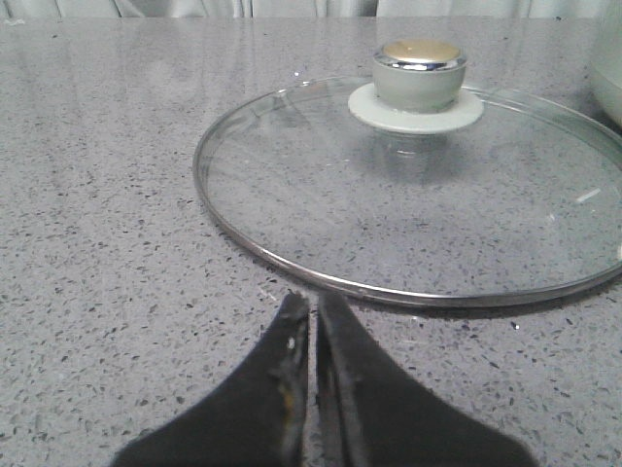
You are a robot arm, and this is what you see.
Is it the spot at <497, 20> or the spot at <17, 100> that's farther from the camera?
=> spot at <497, 20>
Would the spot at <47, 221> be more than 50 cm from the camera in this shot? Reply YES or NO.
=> NO.
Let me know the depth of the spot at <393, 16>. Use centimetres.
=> 58.8
